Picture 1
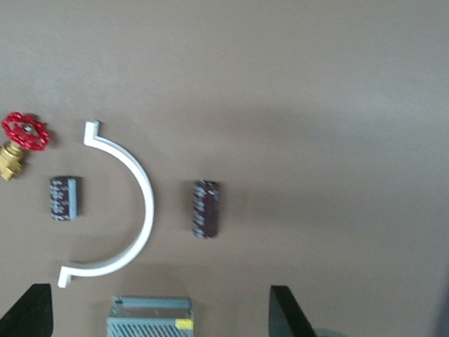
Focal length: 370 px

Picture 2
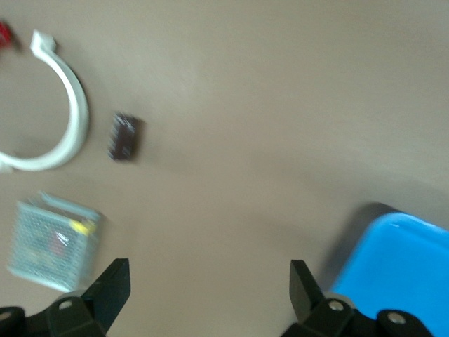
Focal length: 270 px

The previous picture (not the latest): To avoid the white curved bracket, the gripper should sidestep right.
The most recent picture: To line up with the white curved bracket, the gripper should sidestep left.
